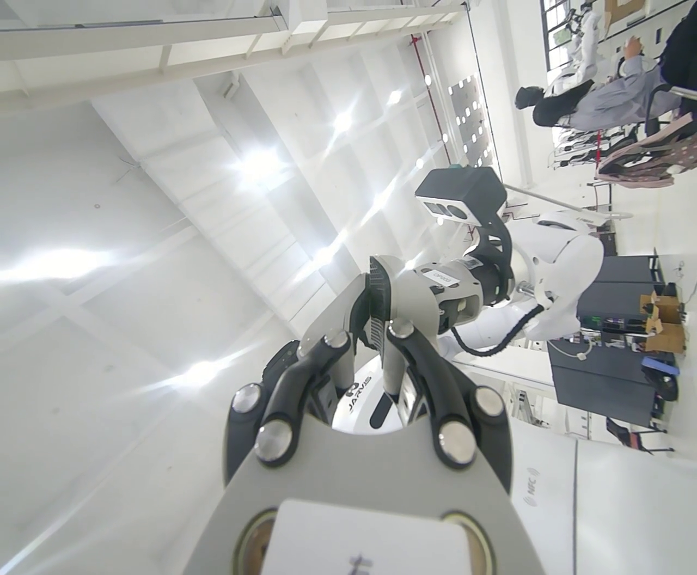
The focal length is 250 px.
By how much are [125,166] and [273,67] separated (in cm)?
312.3

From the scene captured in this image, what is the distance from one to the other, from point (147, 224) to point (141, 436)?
121.65 inches

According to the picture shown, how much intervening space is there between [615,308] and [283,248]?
5.693m

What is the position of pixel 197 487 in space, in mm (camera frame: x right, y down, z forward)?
(-2532, 3219, 3580)

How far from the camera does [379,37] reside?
590.9cm

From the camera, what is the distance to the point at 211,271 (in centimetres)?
429.5

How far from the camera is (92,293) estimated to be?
3484mm

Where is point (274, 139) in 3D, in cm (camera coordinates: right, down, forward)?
(-185.5, -254.0, 472.9)

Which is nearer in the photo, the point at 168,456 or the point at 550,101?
the point at 550,101

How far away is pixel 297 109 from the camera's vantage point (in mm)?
4883

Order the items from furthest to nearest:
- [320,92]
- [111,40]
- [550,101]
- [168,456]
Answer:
[320,92] → [168,456] → [111,40] → [550,101]

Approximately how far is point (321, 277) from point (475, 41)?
7.078 metres

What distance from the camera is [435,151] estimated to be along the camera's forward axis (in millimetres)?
6901

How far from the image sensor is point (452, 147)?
22.968 ft

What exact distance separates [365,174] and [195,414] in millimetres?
5477

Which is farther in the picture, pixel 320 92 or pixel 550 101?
pixel 320 92

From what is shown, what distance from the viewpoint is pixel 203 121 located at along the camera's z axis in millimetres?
4095

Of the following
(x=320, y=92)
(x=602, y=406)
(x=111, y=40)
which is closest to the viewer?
(x=111, y=40)

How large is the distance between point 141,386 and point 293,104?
5.430 meters

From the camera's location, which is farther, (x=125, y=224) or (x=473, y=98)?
(x=473, y=98)

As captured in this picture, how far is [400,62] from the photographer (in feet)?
20.812

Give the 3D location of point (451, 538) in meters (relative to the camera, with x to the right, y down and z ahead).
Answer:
(0.015, 0.049, 0.044)

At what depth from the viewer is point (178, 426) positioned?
3.560m
